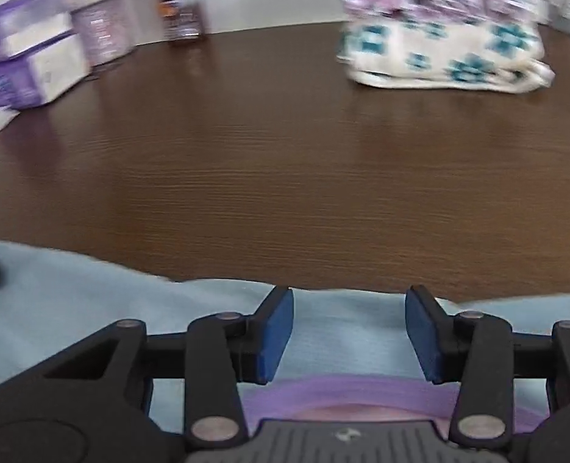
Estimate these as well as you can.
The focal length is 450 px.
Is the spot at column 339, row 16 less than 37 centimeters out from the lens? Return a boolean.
false
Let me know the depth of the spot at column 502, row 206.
22.2 centimeters
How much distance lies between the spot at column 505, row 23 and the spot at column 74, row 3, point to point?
54.4 centimeters
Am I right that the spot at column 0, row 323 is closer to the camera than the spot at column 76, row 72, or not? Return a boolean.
true
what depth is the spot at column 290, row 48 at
49.2 centimeters
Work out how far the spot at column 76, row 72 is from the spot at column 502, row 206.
55.9 centimeters
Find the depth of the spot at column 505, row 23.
30.1 centimeters
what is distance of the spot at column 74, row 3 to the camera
52.8 centimeters
